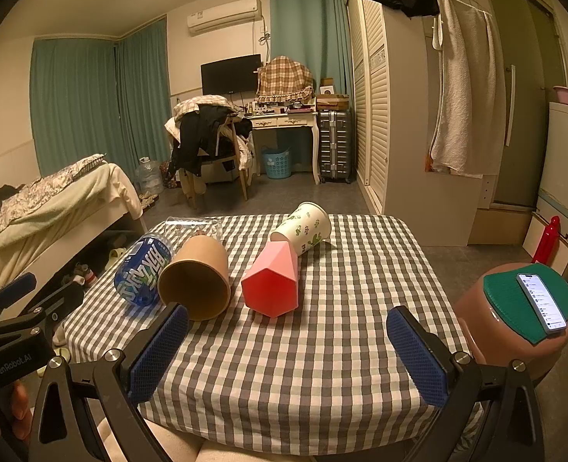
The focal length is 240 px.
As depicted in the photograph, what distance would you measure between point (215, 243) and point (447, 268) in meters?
1.185

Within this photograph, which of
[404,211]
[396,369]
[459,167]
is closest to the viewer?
[396,369]

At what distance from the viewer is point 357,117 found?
2.064 metres

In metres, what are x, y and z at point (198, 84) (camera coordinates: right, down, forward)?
(-1.024, -1.744, 2.332)

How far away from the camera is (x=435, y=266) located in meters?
1.042

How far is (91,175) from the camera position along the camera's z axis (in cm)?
101.5

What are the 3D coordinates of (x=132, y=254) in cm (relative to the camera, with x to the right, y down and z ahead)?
(-22.1, 3.3, 29.8)

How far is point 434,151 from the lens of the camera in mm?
933

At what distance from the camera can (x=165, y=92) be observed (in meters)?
2.457

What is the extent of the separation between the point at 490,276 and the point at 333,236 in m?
0.330

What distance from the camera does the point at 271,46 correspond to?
6.588ft

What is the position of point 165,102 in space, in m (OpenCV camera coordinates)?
(-1.565, -1.687, 2.533)

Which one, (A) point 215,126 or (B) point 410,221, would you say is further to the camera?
(A) point 215,126

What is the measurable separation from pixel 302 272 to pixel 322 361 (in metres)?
0.147

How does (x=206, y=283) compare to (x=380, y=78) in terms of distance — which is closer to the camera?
(x=206, y=283)

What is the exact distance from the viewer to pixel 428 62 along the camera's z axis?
745 mm

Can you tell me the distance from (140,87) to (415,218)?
3582mm

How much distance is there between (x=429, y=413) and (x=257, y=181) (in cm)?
243.2

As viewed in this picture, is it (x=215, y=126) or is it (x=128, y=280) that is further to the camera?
(x=215, y=126)

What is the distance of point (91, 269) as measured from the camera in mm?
1187

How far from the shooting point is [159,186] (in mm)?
2465

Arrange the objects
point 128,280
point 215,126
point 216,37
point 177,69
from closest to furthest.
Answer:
point 128,280, point 215,126, point 216,37, point 177,69

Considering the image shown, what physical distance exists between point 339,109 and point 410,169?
125.0 centimetres
